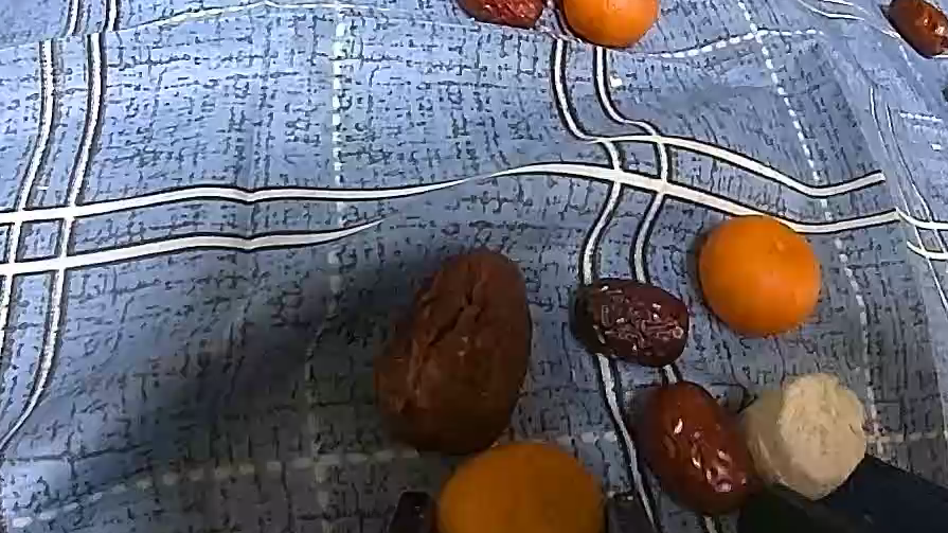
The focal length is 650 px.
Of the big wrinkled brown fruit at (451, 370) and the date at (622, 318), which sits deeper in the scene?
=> the date
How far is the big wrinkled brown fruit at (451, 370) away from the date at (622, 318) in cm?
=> approximately 4.5 centimetres
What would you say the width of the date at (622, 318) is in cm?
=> approximately 1.8 centimetres
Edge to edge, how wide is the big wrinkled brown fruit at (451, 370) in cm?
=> approximately 2.6 centimetres
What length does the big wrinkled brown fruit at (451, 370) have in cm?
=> approximately 4.3 centimetres
